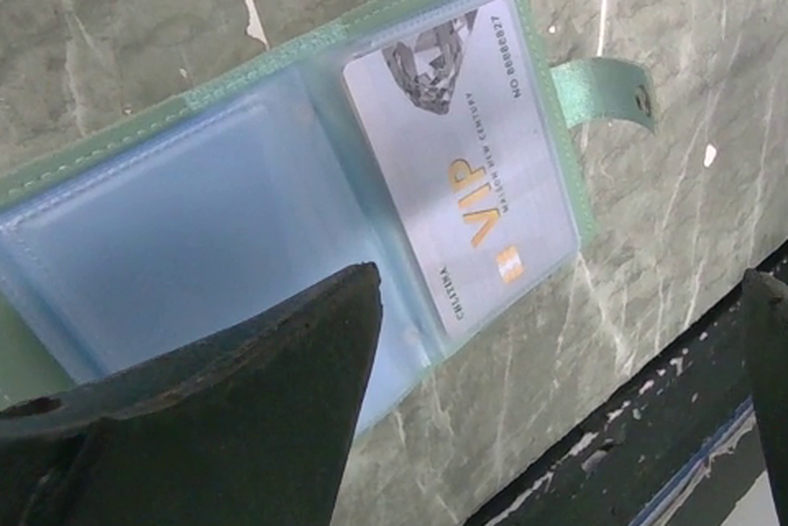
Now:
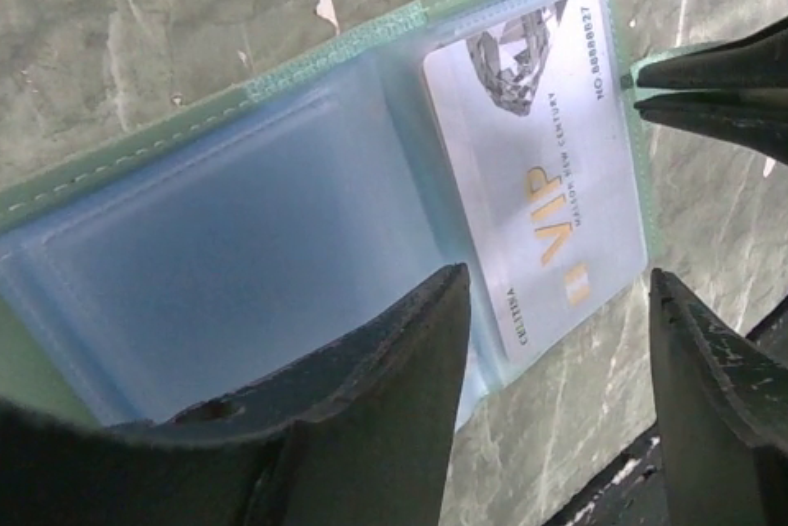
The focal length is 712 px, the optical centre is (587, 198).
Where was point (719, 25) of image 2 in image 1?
[643, 27]
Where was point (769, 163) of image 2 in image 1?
[709, 154]
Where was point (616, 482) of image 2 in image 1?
[573, 454]
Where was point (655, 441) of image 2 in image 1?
[613, 416]
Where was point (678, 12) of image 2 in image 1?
[598, 17]
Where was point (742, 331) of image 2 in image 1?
[697, 313]
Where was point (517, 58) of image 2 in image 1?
[433, 64]
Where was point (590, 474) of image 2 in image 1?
[545, 445]
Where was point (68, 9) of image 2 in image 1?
[31, 39]
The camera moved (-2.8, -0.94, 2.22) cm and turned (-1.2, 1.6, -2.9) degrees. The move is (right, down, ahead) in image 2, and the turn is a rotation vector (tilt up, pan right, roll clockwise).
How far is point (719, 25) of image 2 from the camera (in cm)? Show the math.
Same point in image 1: (643, 27)
Lens distortion: small
With the camera's turn undone = (643, 27) rotated by (1.2, -1.6, 2.9) degrees = (632, 14)
Parallax in x = 632 - 719 = -87 px
Pixels from centre = 632 - 587 = 45 px
Depth = (focal length · move right - pixels from centre · move ahead) / parallax = (712 · (-2.8) - 45 · 2.22) / (-87) = (-1993.6 - 99.9) / (-87) = -2093.5 / (-87) = 24.1 cm
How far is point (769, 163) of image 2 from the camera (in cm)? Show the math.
Same point in image 1: (709, 154)
Lens distortion: small
With the camera's turn undone = (709, 154) rotated by (1.2, -1.6, 2.9) degrees = (691, 145)
Parallax in x = 691 - 769 = -78 px
Pixels from centre = 691 - 587 = 104 px
Depth = (focal length · move right - pixels from centre · move ahead) / parallax = (712 · (-2.8) - 104 · 2.22) / (-78) = (-1993.6 - 230.88) / (-78) = -2224.48 / (-78) = 28.5 cm
